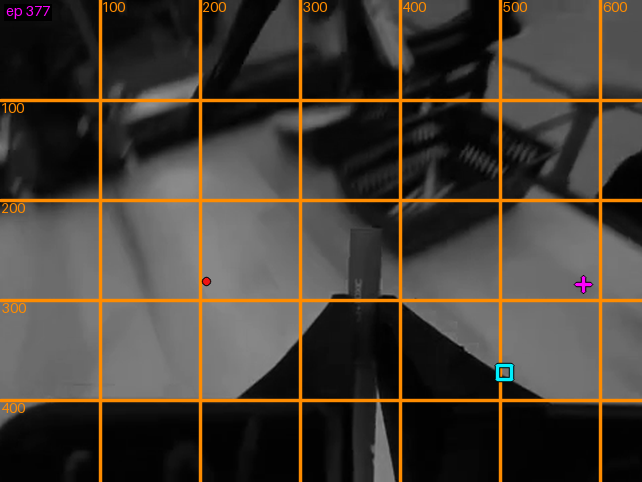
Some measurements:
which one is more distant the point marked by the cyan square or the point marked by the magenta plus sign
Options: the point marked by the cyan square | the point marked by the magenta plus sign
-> the point marked by the magenta plus sign
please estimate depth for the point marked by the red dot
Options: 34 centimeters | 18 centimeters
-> 34 centimeters
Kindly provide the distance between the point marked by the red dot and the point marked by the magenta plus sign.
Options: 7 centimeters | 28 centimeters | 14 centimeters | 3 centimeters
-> 28 centimeters
